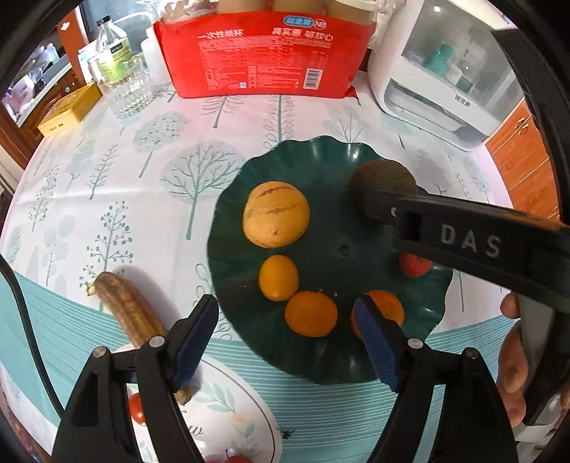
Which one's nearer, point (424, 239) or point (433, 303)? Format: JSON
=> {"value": "point (424, 239)"}
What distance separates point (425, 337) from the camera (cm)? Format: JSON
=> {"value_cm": 16.0}
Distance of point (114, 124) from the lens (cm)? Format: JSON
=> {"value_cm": 24.9}
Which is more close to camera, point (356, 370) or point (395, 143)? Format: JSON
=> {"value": "point (356, 370)"}
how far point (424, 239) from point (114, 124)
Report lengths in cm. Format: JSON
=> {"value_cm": 43.3}
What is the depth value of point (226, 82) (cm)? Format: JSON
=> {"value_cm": 24.9}
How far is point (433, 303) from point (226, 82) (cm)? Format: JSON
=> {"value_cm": 38.0}
